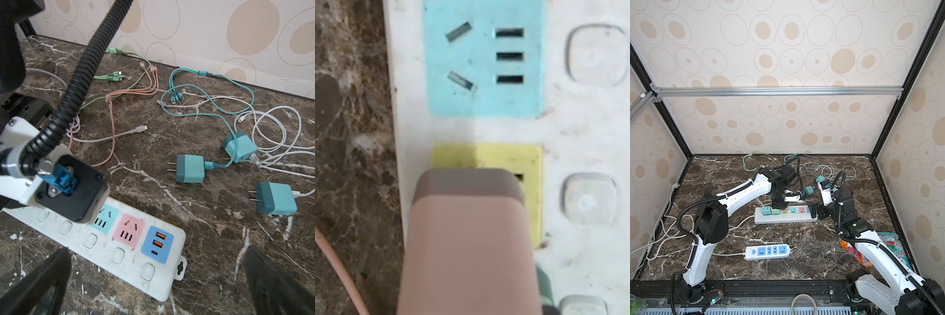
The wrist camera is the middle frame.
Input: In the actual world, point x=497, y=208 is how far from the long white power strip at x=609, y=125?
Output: My estimate is 4.7 centimeters.
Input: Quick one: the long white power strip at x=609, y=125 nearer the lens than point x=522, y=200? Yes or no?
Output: No
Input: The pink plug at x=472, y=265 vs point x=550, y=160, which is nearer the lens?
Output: The pink plug at x=472, y=265 is nearer the lens.
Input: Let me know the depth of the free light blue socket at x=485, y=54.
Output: It's 11.9 centimeters away.
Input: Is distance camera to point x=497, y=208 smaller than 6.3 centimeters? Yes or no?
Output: No
